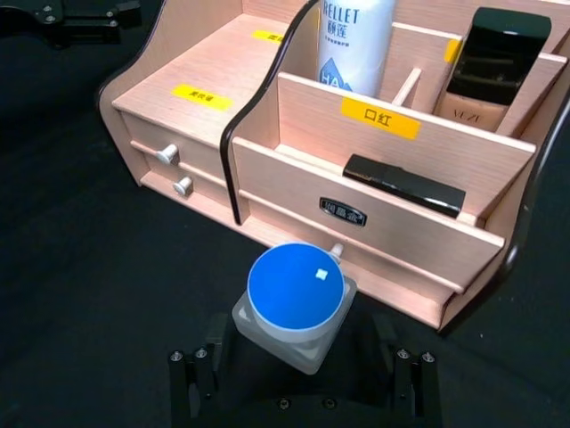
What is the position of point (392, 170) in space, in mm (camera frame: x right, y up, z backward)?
(72, 29, -231)

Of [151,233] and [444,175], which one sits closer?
[444,175]

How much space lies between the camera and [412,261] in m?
0.208

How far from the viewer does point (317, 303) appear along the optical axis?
0.186m

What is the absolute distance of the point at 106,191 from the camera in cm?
31.5

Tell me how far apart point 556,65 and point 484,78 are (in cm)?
4.3

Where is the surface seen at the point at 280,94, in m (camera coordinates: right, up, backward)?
(-0.002, 0.084, -0.244)

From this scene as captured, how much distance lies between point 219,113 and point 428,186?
149 millimetres

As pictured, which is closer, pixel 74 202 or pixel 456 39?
pixel 456 39

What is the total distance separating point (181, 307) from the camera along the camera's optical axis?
246 mm

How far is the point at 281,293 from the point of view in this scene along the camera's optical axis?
0.628ft

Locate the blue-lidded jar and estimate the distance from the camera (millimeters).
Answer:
[294, 300], 189 millimeters

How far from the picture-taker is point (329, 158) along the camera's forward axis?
0.856 feet

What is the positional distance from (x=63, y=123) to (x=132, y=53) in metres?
0.157

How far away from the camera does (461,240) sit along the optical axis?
17.5 centimetres

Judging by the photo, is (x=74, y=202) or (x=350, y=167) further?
(x=74, y=202)

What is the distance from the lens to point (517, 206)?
0.171m

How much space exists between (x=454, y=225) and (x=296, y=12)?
248mm
